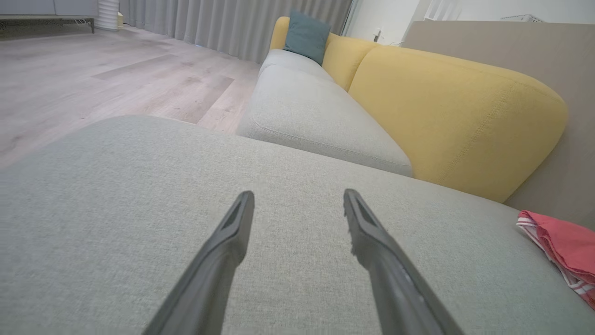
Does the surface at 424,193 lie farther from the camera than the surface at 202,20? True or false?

False.

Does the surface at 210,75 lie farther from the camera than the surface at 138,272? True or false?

True.

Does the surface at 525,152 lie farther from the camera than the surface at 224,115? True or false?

False.

